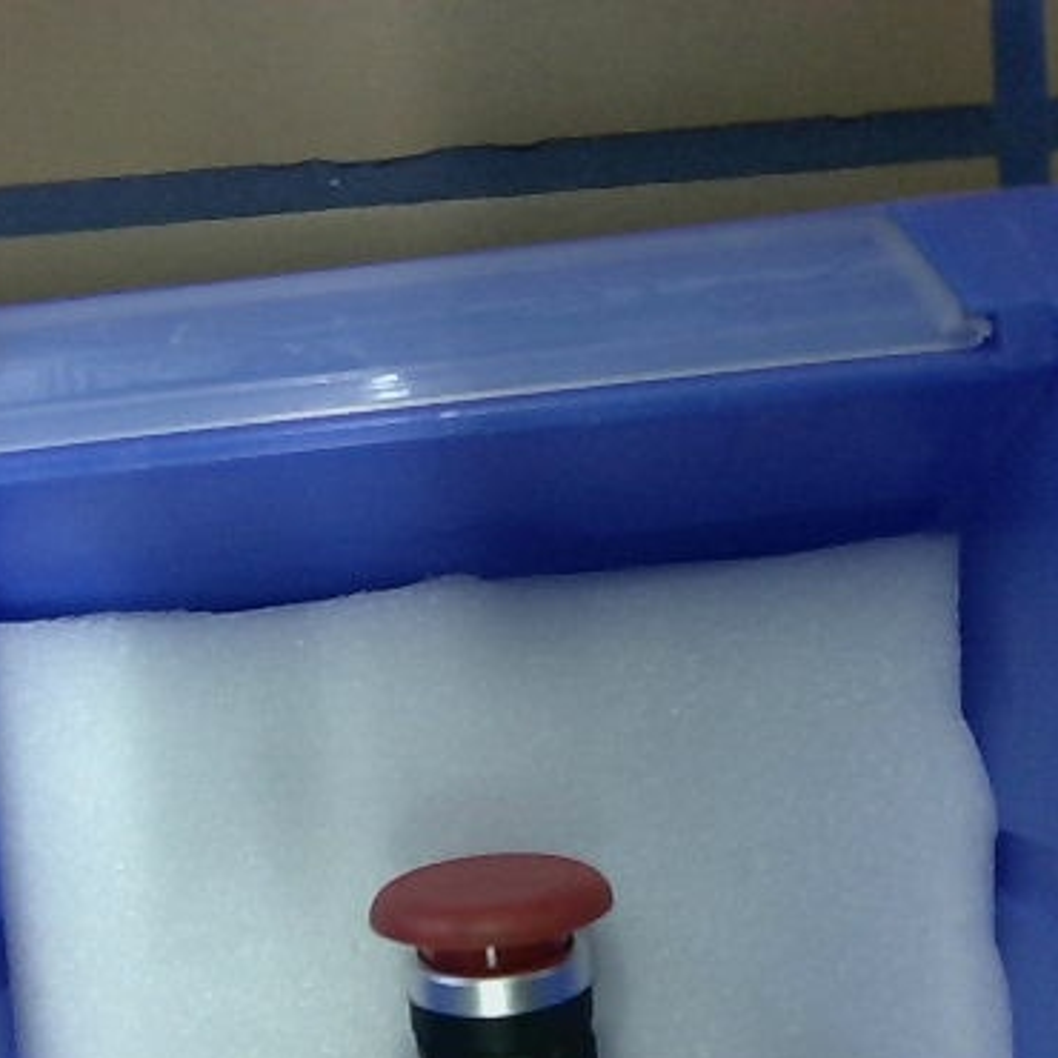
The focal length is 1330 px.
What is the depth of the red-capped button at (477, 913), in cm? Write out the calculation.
Physical size ≈ 3.6 cm
Edges: (370, 913), (601, 913)
Apparent size = 601 - 370 = 231 px
Distance from the camera = focal length · physical size / apparent size = 1330 · 3.6 / 231 = 20.7 cm
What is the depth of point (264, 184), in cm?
25.7
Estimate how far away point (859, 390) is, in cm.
19.1
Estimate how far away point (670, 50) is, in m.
0.253
